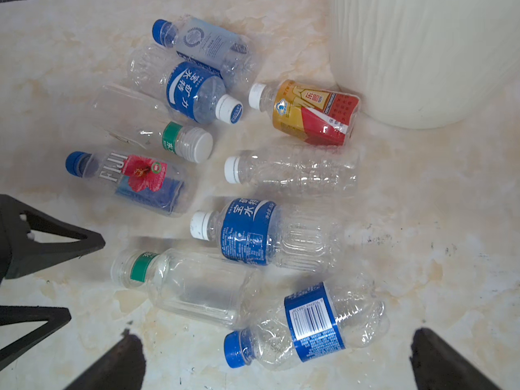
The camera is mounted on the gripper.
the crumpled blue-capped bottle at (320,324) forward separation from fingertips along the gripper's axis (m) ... 0.104
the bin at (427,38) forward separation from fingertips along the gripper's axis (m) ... 0.180
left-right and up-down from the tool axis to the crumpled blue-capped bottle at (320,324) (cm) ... 4.1 to the right, then 12.3 down
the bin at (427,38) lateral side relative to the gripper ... right
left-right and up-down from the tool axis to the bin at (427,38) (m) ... 0.121 to the right, then 0.088 up
